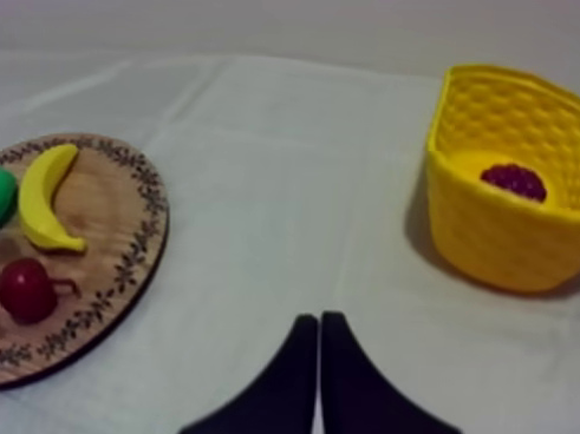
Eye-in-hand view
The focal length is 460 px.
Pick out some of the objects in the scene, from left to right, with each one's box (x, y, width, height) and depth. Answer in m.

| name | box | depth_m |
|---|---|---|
| yellow toy banana | [18, 144, 67, 107] | 0.324 |
| purple toy grapes | [481, 164, 66, 38] | 0.393 |

